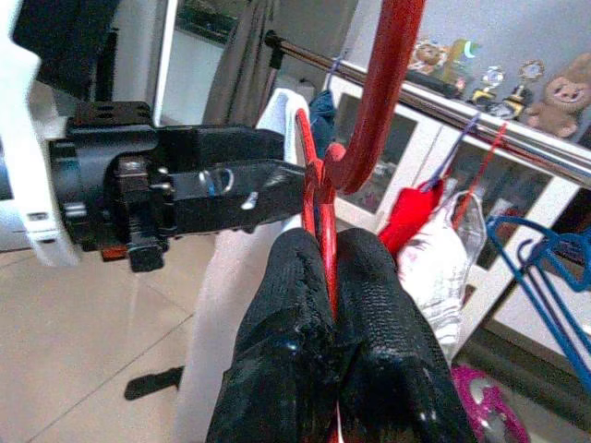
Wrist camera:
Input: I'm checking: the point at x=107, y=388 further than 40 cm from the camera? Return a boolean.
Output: true
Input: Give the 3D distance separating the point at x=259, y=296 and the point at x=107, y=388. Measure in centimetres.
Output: Somewhere around 98.8 cm.
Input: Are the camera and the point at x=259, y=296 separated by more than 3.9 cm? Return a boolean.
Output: true
